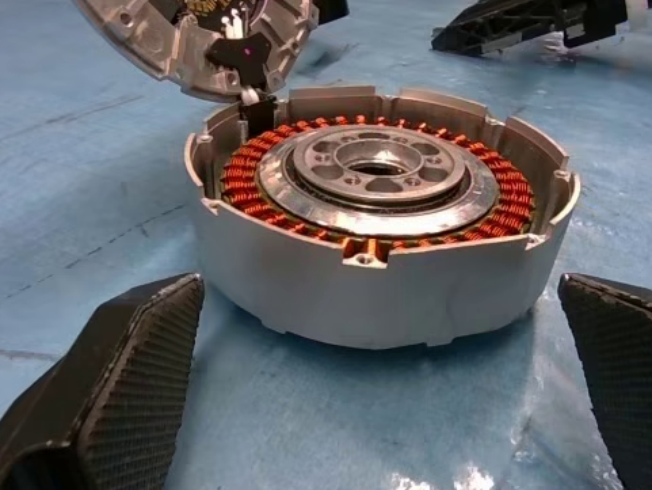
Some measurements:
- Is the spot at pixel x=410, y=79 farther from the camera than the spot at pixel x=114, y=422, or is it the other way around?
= spot at pixel x=410, y=79
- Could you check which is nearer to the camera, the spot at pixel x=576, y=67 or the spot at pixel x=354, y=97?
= spot at pixel x=354, y=97
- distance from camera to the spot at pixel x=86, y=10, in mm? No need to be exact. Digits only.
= 117
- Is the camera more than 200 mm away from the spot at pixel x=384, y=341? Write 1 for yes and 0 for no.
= 0
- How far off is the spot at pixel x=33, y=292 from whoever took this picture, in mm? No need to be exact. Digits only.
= 131
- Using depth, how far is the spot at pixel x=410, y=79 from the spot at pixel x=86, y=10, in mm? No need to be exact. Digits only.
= 189
